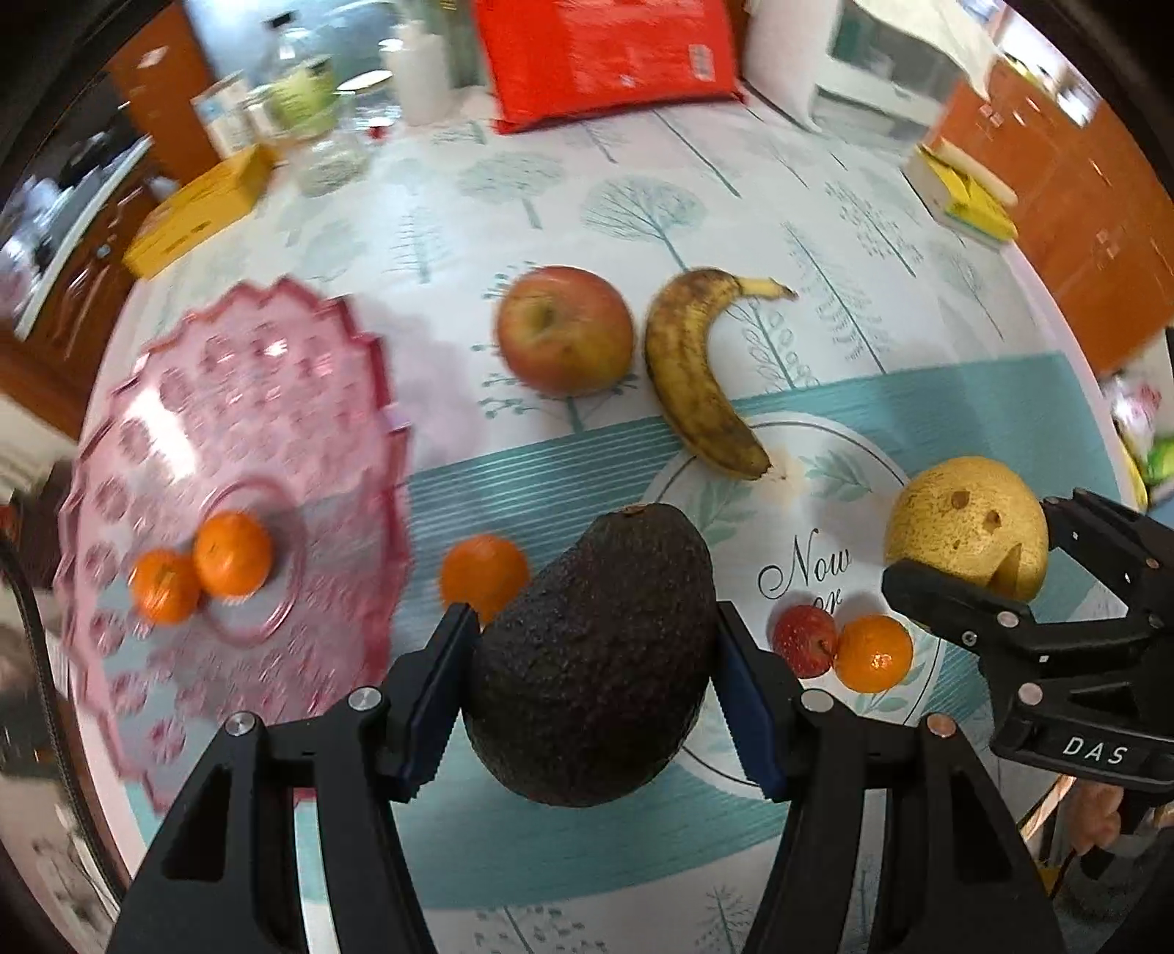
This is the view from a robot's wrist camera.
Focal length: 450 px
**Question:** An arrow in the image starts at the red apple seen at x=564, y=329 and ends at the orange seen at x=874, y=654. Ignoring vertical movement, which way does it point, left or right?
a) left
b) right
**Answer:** b

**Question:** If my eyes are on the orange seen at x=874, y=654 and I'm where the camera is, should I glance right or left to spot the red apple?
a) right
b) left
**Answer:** b

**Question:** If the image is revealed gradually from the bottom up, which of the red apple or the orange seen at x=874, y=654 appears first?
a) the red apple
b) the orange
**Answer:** b

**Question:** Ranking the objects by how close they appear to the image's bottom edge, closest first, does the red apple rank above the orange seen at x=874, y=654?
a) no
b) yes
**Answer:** a

